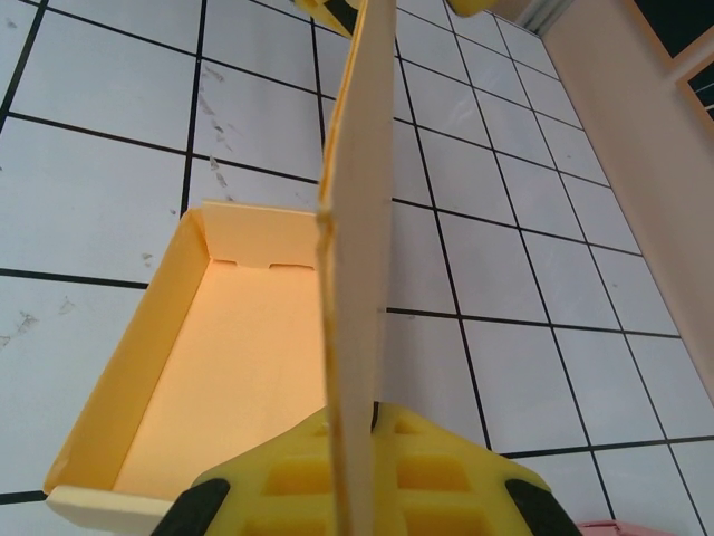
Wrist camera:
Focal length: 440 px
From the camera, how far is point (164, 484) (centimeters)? It's 18.3 centimeters away.
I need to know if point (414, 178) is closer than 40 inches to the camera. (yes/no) yes
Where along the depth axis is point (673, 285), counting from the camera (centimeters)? I'd estimate 50.6 centimeters.
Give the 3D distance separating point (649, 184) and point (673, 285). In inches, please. 5.2 inches or so.
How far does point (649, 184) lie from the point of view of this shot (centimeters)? I'd estimate 54.9 centimeters.
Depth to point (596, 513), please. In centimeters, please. Somewhere near 30.5 centimeters.
